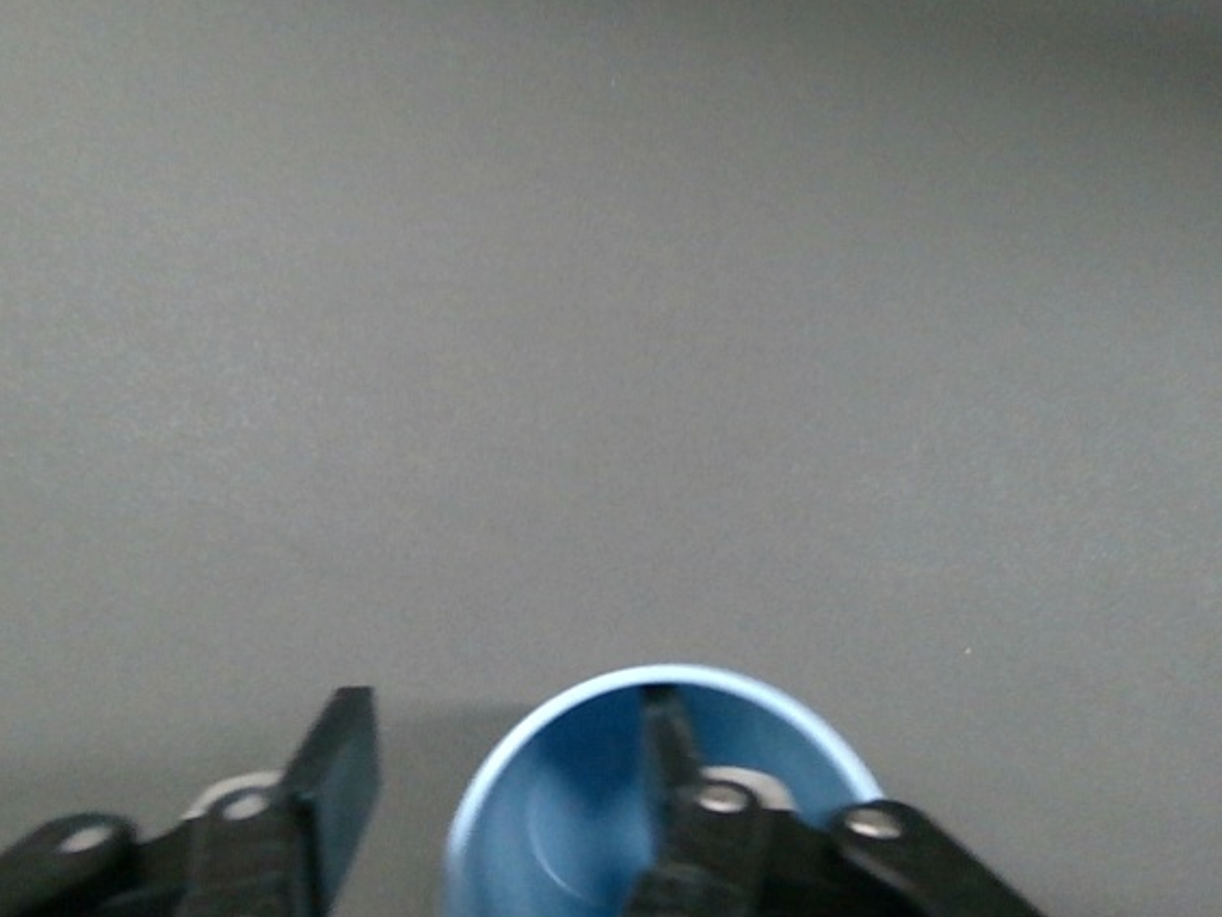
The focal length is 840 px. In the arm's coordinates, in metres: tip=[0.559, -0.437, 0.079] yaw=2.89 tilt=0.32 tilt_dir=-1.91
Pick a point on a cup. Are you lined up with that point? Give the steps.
Cup: pixel (554, 840)
Going straight down, the gripper lands at: (511, 753)
Gap right in the picture ≈ 0.010 m
Gap up in the picture ≈ -0.022 m
Picture right, in the arm's axes = (cos(yaw), sin(yaw)) = (cos(2.89), sin(2.89)) = (-0.969, 0.249)
Picture up, in the arm's axes = (-sin(yaw), cos(yaw)) = (-0.249, -0.969)
Move = gap right × picture right + gap up × picture up = 0.010 × (-0.969, 0.249) + (-0.022) × (-0.249, -0.969) = (-0.004, 0.024) m
Goal = tip + move = (0.559, -0.437) + (-0.004, 0.024) = (0.555, -0.413) m
Distance to move = √((-0.004)² + 0.024²) = 0.024 m
Lined up (within 0.02 m)? 0.024 ≥ 0.02, so no
